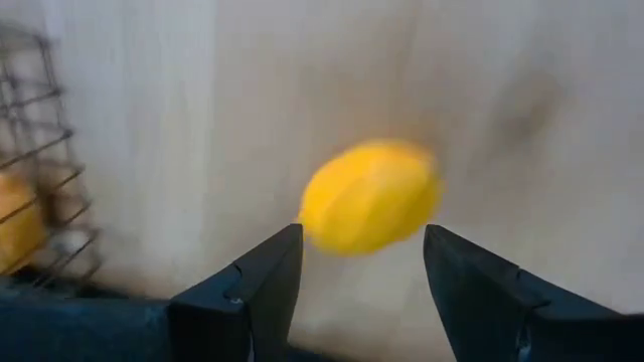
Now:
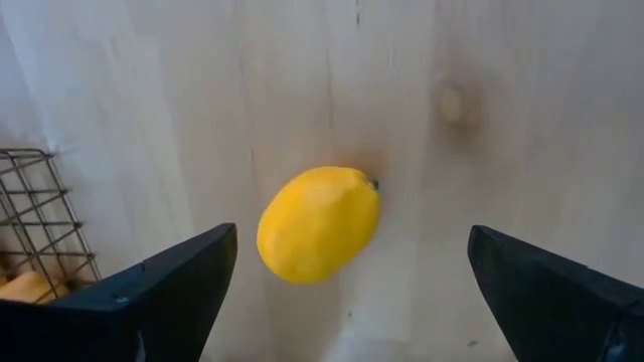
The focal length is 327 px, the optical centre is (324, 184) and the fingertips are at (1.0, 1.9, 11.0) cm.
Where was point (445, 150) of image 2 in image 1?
[502, 132]
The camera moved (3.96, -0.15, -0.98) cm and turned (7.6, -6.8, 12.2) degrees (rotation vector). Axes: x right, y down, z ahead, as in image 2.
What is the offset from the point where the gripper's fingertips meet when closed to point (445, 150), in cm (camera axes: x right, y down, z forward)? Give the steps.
Match in image 1: (502, 132)
Lens distortion: small
Corrected for the turn = (502, 132) rotated by (-7.6, 6.8, -12.2) degrees = (540, 131)
Disparity in x = 540 - 445 = 95 px
Pixels from centre = 540 - 324 = 216 px
Depth = (focal length × move right - pixels from centre × move ahead) / disparity = (327 × 3.96 - 216 × (-0.98)) / 95 = (1294.92 - (-211.68)) / 95 = 1506.6 / 95 = 15.9 cm
Right of the camera = (x - centre x) × depth / focal length = (445 - 324) × 15.9 / 327 = 5.9 cm
Down from the camera = (y - centre y) × depth / focal length = (150 - 184) × 15.9 / 327 = -1.7 cm
From the fingertips = (right, down, depth) - fingertips = (5.9, -1.7, 15.9) - (1.0, 1.9, 11.0) = (4.9, -3.6, 4.9) cm
Between the fingers? no
